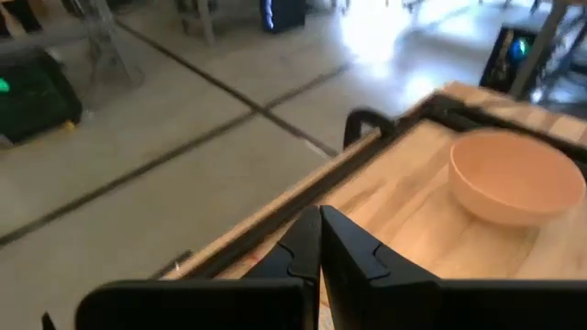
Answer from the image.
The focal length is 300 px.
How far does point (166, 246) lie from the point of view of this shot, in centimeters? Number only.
143.7
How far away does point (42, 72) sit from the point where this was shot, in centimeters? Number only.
215.0
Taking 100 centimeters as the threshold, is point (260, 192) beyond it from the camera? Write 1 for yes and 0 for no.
1
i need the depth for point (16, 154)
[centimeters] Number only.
205.5
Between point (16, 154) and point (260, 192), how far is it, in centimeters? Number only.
180.8
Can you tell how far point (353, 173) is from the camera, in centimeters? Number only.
48.9
